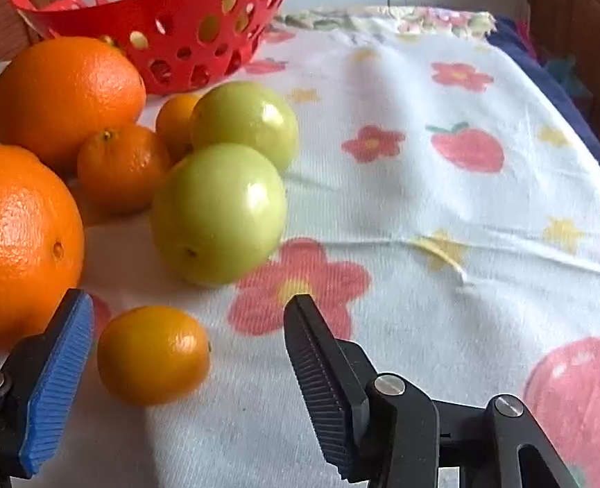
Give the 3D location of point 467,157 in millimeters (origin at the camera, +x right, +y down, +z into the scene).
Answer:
(97, -44, 226)

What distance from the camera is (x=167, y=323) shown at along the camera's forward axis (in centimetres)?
12.2

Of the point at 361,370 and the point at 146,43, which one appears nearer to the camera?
the point at 361,370

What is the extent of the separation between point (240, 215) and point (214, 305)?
40 mm

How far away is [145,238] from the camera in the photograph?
183mm

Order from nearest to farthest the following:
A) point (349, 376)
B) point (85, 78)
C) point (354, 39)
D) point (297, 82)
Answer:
point (349, 376), point (85, 78), point (297, 82), point (354, 39)

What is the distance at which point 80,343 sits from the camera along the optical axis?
0.10 meters

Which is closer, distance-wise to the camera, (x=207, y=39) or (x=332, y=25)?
(x=207, y=39)

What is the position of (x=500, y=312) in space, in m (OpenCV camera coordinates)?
(0.081, 0.028, 0.156)

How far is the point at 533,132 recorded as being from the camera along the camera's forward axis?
0.25m

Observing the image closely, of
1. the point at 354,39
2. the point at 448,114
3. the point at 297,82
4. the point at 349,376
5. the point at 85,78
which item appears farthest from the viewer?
the point at 354,39

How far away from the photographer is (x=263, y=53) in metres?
0.34

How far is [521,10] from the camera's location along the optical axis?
1728mm

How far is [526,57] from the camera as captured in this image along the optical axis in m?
1.00

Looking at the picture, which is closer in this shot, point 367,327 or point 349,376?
point 349,376

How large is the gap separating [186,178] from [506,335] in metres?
0.13

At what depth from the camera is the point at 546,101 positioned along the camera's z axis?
0.28 meters

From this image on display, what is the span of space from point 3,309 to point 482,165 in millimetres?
232

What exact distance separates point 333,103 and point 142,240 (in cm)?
15.7

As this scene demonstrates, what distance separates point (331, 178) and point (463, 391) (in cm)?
12.2

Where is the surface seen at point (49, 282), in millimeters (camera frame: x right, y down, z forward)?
(-78, 14, 119)

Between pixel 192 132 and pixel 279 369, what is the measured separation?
4.42 inches

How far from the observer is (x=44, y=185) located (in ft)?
0.40
